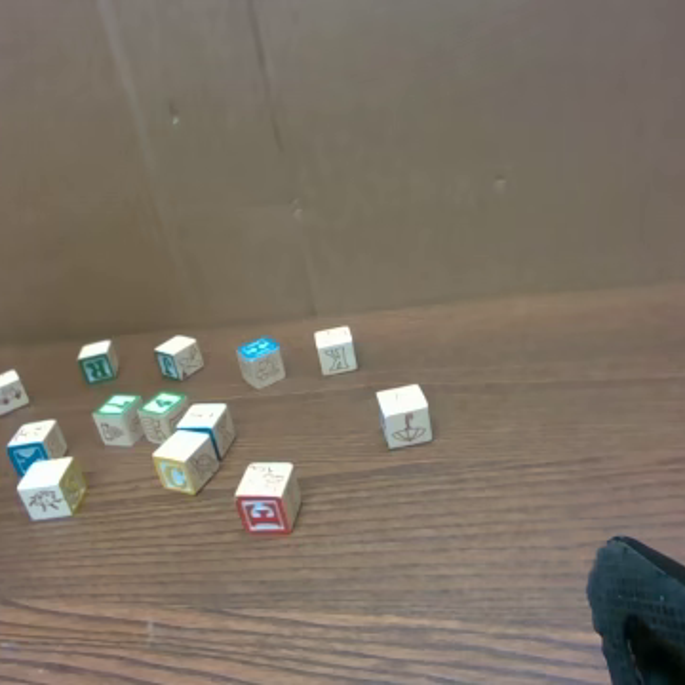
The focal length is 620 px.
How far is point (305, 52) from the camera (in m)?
0.55
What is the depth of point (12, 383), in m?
0.59
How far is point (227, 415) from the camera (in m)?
0.46
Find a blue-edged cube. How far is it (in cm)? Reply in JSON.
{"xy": [39, 444], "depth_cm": 47.3}
